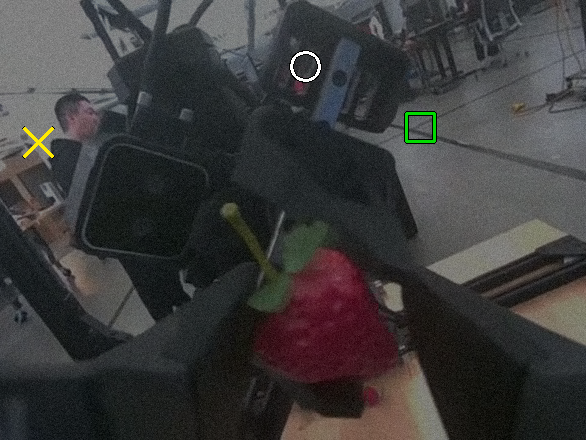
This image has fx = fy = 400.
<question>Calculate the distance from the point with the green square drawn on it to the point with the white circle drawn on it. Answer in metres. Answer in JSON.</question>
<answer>{"result_m": 4.68}</answer>
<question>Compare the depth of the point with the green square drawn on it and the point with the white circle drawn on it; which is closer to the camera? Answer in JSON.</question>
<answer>{"result": "point with the white circle drawn on it"}</answer>
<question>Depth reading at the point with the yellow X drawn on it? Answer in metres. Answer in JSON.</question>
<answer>{"result_m": 4.01}</answer>
